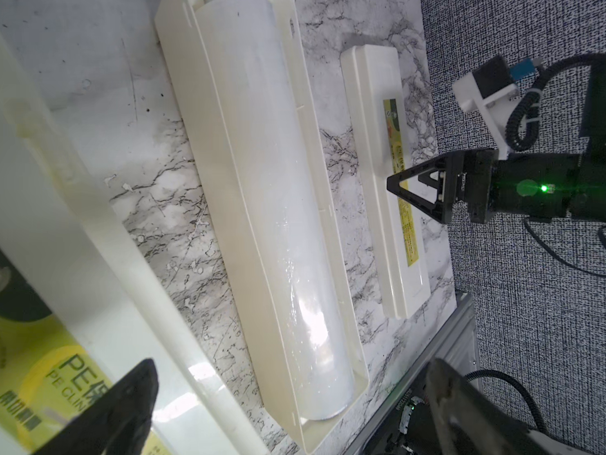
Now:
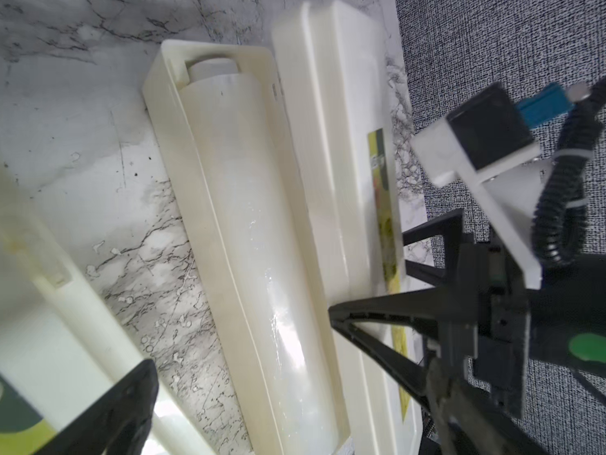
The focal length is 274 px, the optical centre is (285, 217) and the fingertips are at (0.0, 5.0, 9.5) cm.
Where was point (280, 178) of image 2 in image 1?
[296, 116]
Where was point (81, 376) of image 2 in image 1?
[91, 278]
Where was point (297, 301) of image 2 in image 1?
[314, 247]
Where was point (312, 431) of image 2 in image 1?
[326, 381]
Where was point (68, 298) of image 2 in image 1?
[77, 196]
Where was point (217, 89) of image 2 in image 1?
[233, 9]
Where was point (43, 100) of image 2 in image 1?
[53, 21]
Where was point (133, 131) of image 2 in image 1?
[144, 65]
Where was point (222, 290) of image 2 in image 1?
[235, 238]
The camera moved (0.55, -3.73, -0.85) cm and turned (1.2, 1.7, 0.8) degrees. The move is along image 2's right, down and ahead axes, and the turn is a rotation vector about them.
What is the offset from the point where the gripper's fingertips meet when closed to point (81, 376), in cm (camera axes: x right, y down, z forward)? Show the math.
Same point in image 1: (91, 278)
Lens distortion: small
Without the rotation = (91, 278) rotated by (-1.2, -1.7, -0.8) degrees = (78, 288)
Parallax in y = 288 - 376 = -88 px
Pixels from centre = 288 - 217 = 71 px
Depth = (focal length × move down - pixels from centre × move ahead) / parallax = (274 × (-3.73) - 71 × (-0.85)) / (-88) = (-1022.02 - (-60.35)) / (-88) = -961.67 / (-88) = 10.9 cm
Right of the camera ≈ -8.2 cm
Down from the camera ≈ 5.9 cm
Offset = (right, down, depth) - fingertips = (-8.2, 5.9, 10.9) - (0.0, 5.0, 9.5) = (-8.2, 0.9, 1.4) cm
Would the fingertips close on that exact spot? no
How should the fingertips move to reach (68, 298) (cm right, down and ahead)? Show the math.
Same point in image 1: (77, 196)
Lens distortion: small
Without the rotation = (77, 196) rotated by (-1.2, -1.7, -0.8) degrees = (64, 204)
Parallax in y = 204 - 298 = -94 px
Pixels from centre = 204 - 217 = -13 px
Depth = (focal length × move down - pixels from centre × move ahead) / parallax = (274 × (-3.73) - (-13) × (-0.85)) / (-94) = (-1022.02 - 11.05) / (-94) = -1033.07 / (-94) = 11.0 cm
Right of the camera ≈ -8.8 cm
Down from the camera ≈ 3.1 cm
Offset = (right, down, depth) - fingertips = (-8.8, 3.1, 11.0) - (0.0, 5.0, 9.5) = (-8.8, -1.9, 1.5) cm
Would the fingertips close on that exact spot? no
